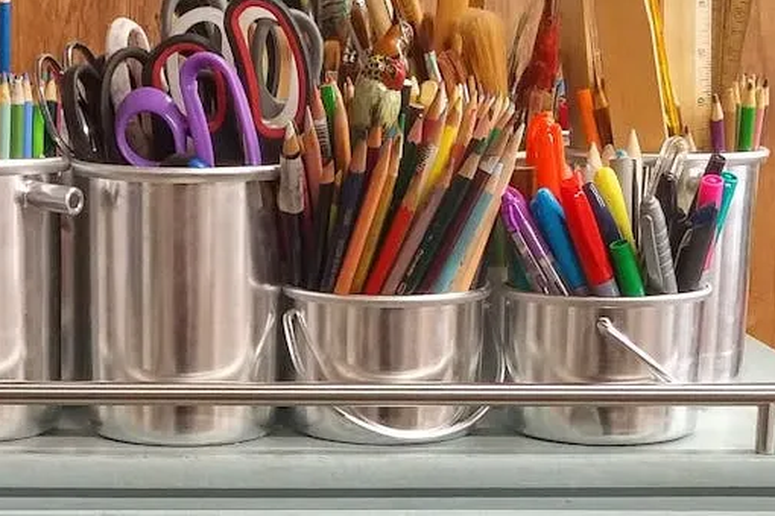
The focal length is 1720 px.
<question>Give me the depth of the large stainless steel cup seen at (180,293). Measure in metres.</question>
<answer>0.819 metres</answer>
<question>Depth to the spot at (602,32), please. Measure in metres.</question>
<answer>0.905 metres</answer>
<question>how far is the spot at (269,234) from the large stainless steel cup seen at (180,293) in real life
Measure in metres.</question>
<answer>0.053 metres</answer>
<question>camera to the spot at (173,169) distance pls
Measure in metres.</question>
<answer>0.812 metres</answer>
<question>The spot at (269,234): less than 1 metre from camera? True or false?</question>
<answer>true</answer>
<question>What's the 3D distance the spot at (449,254) to the spot at (173,169) (metres)?</question>
<answer>0.136 metres</answer>
